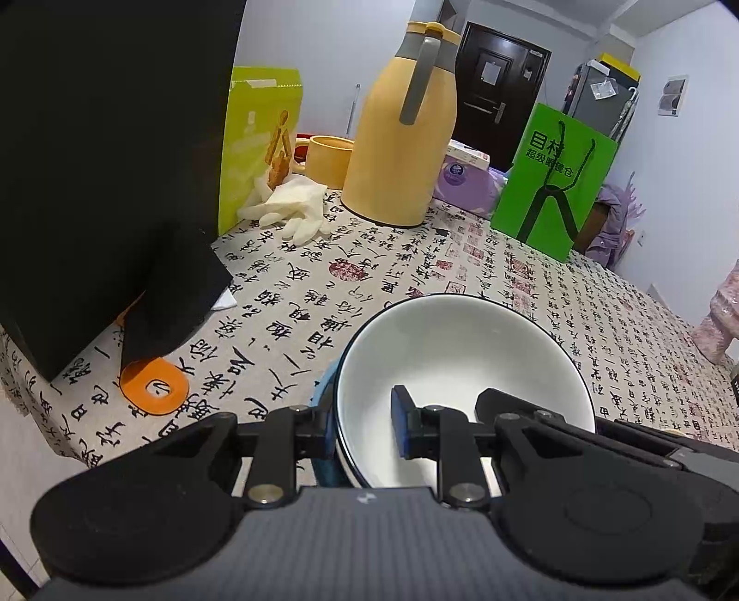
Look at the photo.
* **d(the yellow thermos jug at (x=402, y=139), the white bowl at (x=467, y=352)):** 35.9 cm
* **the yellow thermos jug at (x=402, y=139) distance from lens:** 42.7 cm
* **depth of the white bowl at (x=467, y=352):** 16.9 cm
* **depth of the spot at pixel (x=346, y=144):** 59.1 cm
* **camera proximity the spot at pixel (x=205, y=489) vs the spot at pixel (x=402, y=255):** The spot at pixel (x=205, y=489)
